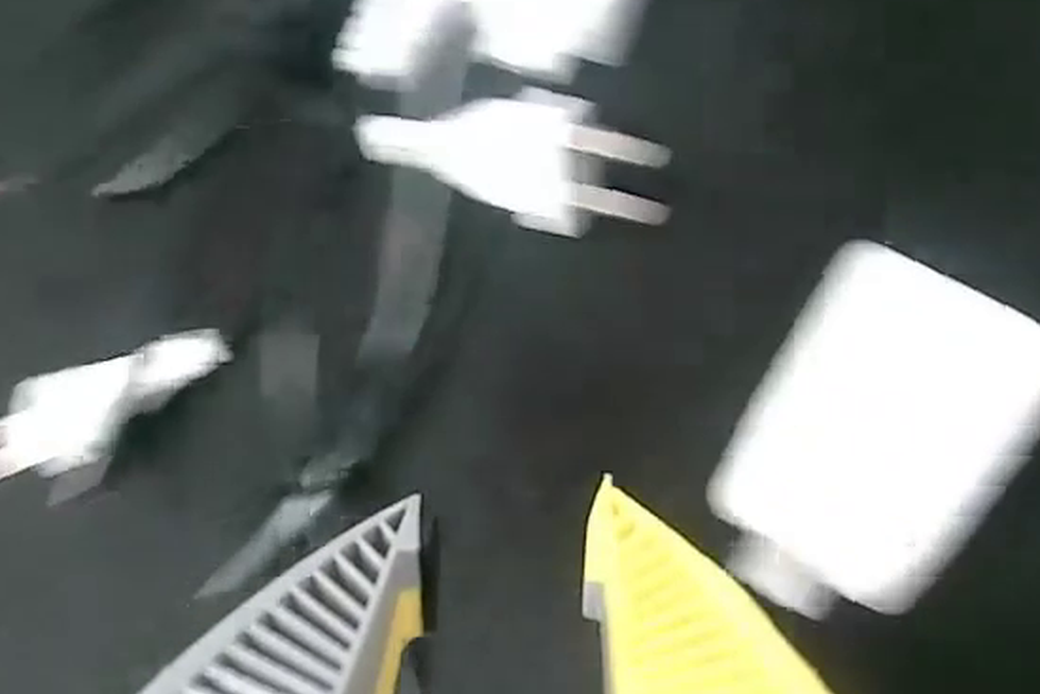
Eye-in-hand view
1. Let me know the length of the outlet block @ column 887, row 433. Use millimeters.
63
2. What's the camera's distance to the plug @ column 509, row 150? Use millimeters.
180
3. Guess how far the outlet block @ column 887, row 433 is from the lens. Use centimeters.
14.9
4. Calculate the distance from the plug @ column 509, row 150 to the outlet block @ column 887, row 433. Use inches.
3.7
